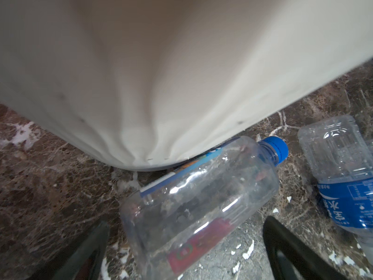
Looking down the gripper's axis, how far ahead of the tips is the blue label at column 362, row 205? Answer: Looks like 0.056 meters.
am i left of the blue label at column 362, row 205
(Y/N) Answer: Y.
